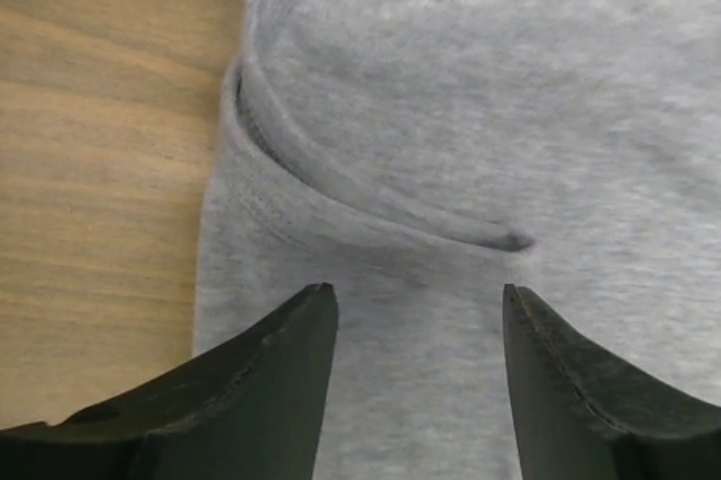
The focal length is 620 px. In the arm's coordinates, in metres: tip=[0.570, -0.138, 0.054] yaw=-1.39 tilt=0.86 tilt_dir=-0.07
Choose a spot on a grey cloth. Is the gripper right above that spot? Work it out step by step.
Grey cloth: pixel (597, 76)
Where the gripper would land: (394, 280)
Gap right in the image ≈ 0.062 m
Gap up in the image ≈ 0.060 m
Image right, in the arm's axes = (cos(yaw), sin(yaw)) = (cos(-1.39), sin(-1.39)) = (0.180, -0.984)
Image up, in the arm's axes = (-sin(yaw), cos(yaw)) = (0.984, 0.180)
Move = gap right × image right + gap up × image up = 0.062 × (0.180, -0.984) + 0.060 × (0.984, 0.180) = (0.070, -0.050) m
Target = tip + move = (0.570, -0.138) + (0.070, -0.050) = (0.640, -0.188) m
Distance to move = √(0.070² + (-0.050)²) = 0.086 m
Lined up (within 0.02 m)? 0.086 ≥ 0.02, so no
